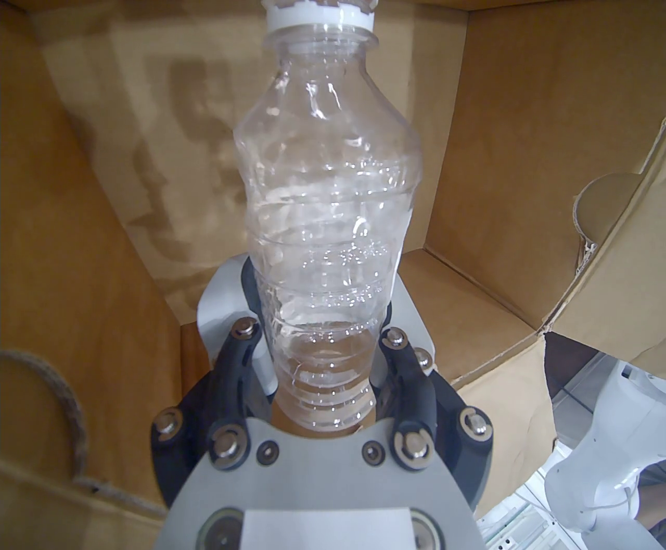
- What is the depth value of the cardboard box at column 494, row 157?
- The z-distance from the camera to the cardboard box at column 494, row 157 is 205 mm.
- What is the depth value of the spot at column 536, row 285?
- The z-distance from the camera to the spot at column 536, row 285 is 204 mm.
- What is the depth value of the spot at column 464, row 115?
- The z-distance from the camera to the spot at column 464, row 115 is 217 mm.
- What is the depth value of the spot at column 112, row 244?
- The z-distance from the camera to the spot at column 112, row 244 is 142 mm.
